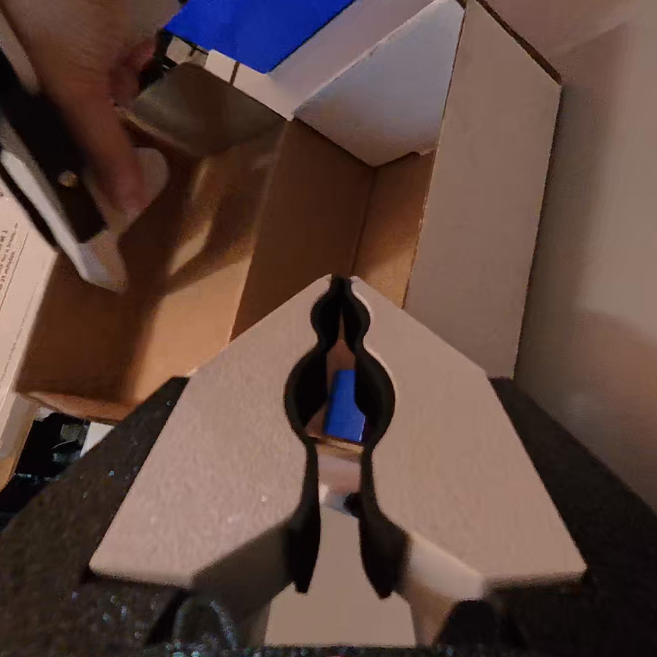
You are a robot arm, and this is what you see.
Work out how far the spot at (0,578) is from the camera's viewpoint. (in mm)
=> approximately 64 mm
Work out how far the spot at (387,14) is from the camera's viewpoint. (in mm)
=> approximately 312 mm
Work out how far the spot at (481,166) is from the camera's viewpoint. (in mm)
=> approximately 156 mm
